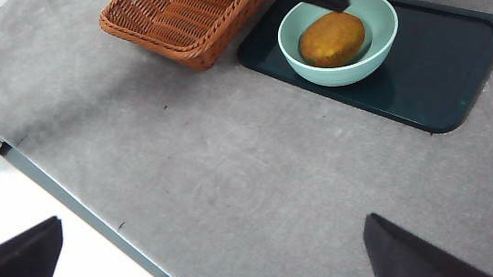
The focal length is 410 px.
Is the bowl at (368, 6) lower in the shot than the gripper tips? no
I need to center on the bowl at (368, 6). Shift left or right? right
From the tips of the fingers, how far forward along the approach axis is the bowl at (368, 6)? 0.367 metres
